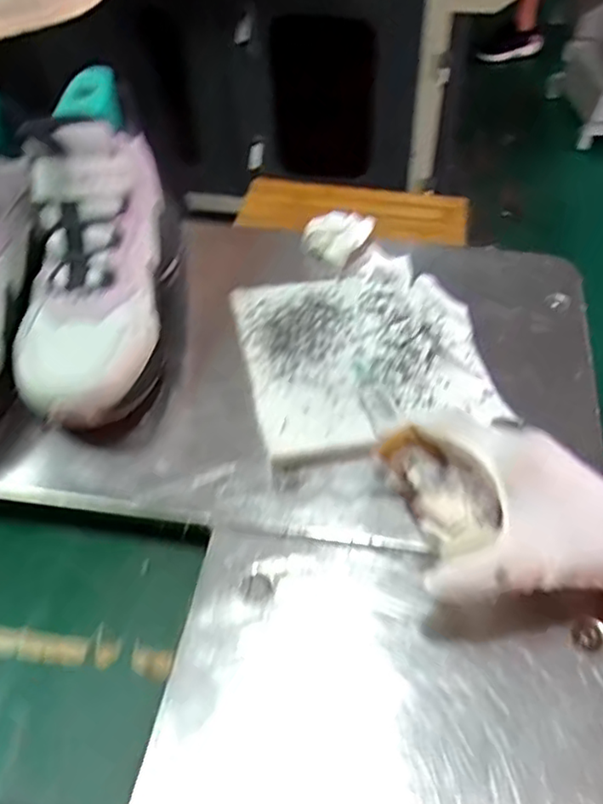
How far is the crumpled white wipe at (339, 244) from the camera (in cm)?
55.8
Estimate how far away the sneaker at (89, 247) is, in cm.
43.2
